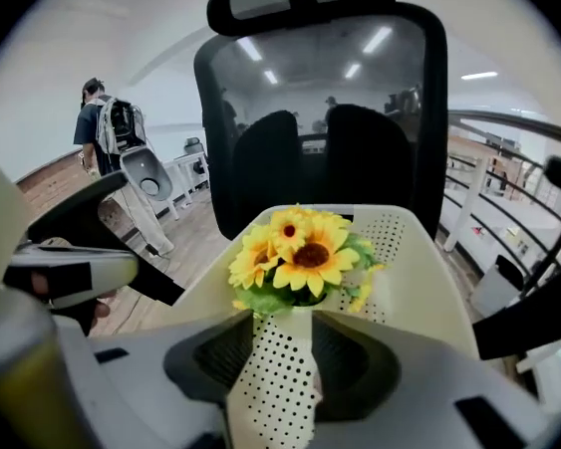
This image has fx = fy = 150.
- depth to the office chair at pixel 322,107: 20 cm
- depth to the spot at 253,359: 17 cm
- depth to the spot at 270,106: 23 cm
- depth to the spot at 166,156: 225 cm
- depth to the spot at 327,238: 15 cm
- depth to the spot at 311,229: 15 cm
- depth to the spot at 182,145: 259 cm
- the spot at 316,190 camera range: 26 cm
